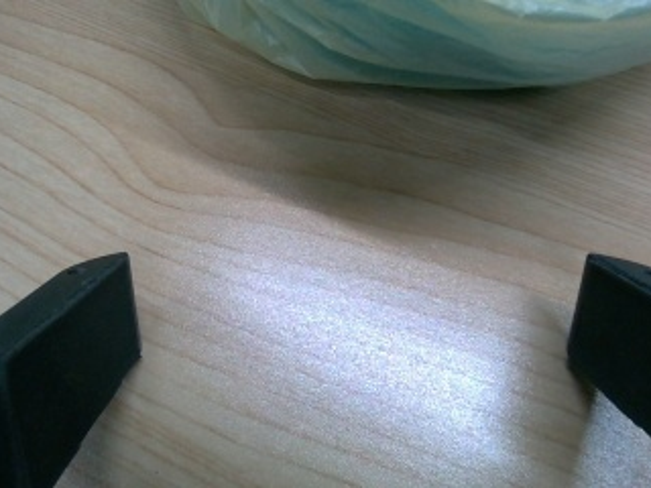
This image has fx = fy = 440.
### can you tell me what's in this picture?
a pale green plastic bag sits at the top of a light wood-grain surface, with two black gripper fingers at the left and right edges.

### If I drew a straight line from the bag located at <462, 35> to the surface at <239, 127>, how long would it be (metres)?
0.065 m

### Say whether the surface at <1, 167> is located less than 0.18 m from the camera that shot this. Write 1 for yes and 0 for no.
1

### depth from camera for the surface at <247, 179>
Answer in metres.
0.116 m

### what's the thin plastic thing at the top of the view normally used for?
it's normally used for holding or carrying things, or for collecting trash.

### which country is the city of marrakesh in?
marrakesh is in morocco.

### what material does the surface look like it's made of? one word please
wood

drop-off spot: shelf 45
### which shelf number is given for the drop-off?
shelf 45

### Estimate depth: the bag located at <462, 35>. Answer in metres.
0.083 m

